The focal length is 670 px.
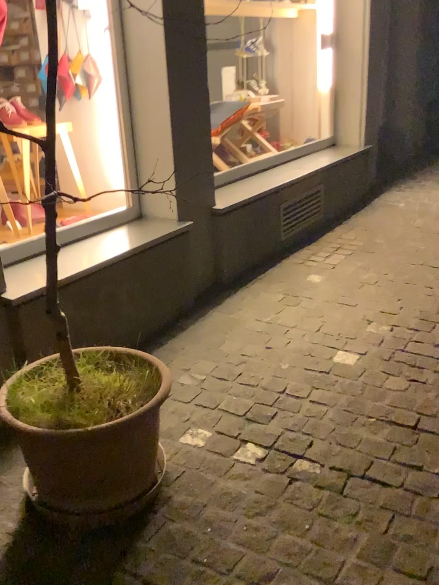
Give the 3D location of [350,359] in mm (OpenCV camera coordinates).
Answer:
(534, 273, 2735)

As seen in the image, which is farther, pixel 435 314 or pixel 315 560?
pixel 435 314

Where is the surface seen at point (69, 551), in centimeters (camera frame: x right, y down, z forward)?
(-40, 70, 178)

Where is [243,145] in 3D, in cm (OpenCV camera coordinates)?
(16, -99, 448)

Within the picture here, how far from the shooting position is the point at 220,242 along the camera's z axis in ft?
11.5

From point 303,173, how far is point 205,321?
5.36ft

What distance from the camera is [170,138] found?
10.1 feet

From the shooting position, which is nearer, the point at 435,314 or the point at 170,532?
the point at 170,532

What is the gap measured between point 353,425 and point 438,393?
1.31ft

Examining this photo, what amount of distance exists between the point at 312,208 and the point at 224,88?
103 cm

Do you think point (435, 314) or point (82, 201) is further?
point (82, 201)

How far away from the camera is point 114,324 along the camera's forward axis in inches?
109

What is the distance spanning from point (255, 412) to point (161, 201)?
1.26 meters

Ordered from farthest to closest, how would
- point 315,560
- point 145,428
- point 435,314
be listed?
point 435,314 → point 145,428 → point 315,560

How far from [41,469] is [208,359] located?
3.59 ft

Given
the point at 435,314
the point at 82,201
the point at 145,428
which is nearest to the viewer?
the point at 145,428

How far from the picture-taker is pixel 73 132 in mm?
3330

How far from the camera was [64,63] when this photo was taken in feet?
10.3

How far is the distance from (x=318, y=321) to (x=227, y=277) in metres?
0.69

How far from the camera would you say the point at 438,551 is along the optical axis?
1.75 metres

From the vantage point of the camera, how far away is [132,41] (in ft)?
9.80

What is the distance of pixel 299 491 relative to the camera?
6.52ft

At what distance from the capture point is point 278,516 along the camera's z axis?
74.3 inches
